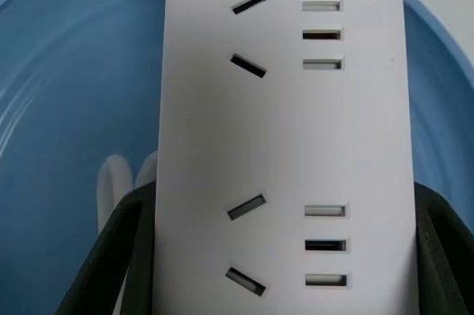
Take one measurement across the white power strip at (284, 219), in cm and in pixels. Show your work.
Physical span: about 5.0 cm
Edge pixels: (156, 219), (414, 219)
Apparent span = 414 - 156 = 258 px
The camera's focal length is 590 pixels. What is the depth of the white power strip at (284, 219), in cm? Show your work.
Depth = focal length * physical span / apparent span = 590 * 5.0 / 258 = 11.4 cm
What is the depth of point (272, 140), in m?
0.12
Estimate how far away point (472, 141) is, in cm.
17.8
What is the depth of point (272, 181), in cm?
11.7
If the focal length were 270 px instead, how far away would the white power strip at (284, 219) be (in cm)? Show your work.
Depth = focal length * physical span / apparent span = 270 * 5.0 / 258 = 5.2 cm
